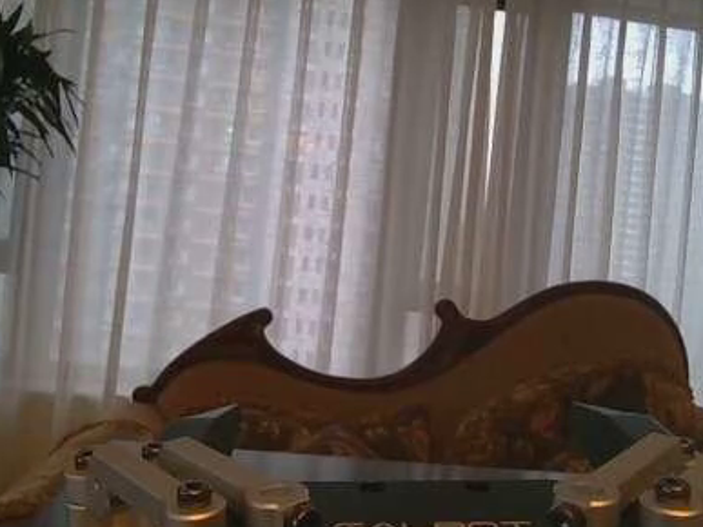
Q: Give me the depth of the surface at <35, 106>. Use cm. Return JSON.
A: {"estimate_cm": 214}
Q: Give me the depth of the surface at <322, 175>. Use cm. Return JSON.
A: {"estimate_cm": 273}
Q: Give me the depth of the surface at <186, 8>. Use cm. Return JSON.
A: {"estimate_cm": 268}
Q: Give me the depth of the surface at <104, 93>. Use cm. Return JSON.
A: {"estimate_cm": 265}
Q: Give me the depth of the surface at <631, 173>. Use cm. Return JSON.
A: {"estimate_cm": 289}
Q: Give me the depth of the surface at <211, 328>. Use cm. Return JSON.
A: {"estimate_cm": 266}
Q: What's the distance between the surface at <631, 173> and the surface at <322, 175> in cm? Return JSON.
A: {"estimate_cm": 127}
